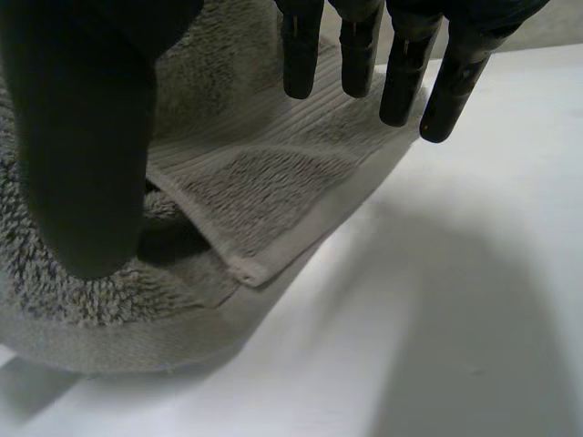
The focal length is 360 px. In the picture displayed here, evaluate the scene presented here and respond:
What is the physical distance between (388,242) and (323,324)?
0.07m

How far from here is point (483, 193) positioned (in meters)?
0.24

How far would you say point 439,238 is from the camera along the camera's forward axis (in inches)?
8.37

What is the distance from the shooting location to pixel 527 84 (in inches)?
15.42

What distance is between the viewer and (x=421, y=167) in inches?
10.82

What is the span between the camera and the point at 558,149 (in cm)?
25.9

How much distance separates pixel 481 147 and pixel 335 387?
22.3 cm

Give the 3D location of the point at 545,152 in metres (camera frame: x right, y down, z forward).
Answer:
(0.188, -0.046, 0.261)

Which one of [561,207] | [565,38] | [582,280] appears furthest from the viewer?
[565,38]

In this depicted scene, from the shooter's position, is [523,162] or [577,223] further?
[523,162]

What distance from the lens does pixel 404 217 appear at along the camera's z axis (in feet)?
0.77

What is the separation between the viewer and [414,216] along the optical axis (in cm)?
23.3

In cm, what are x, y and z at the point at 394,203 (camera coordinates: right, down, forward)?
(7.3, -0.8, 24.7)

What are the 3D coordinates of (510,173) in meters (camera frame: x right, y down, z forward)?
(0.155, -0.029, 0.248)

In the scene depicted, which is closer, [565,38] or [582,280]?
[582,280]

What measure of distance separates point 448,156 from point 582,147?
89 mm

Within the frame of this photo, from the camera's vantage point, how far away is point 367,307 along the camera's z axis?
18.8 centimetres

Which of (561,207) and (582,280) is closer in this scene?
(582,280)

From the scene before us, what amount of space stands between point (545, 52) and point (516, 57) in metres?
0.04

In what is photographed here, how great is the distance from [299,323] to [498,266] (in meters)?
0.11

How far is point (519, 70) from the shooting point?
1.454ft

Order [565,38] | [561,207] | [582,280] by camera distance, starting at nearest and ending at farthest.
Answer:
[582,280] < [561,207] < [565,38]

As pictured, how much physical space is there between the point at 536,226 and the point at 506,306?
61 millimetres
